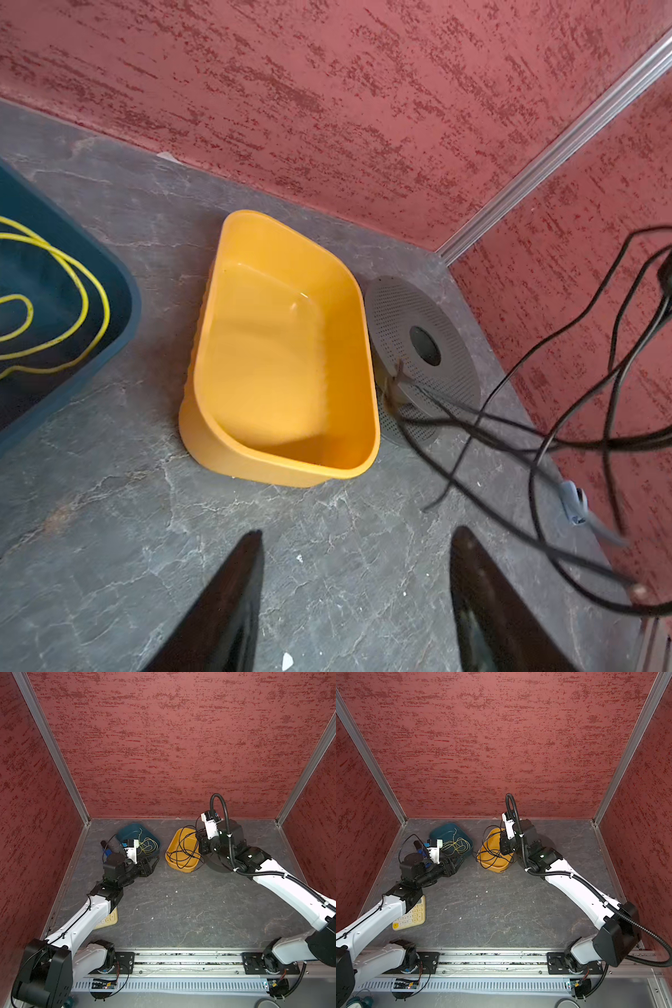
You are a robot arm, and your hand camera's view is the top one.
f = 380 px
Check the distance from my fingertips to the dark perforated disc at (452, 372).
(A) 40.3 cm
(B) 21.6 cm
(A)
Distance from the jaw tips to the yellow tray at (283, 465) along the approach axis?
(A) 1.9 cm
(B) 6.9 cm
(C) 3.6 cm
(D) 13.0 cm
(D)
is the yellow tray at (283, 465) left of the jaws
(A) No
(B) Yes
(B)
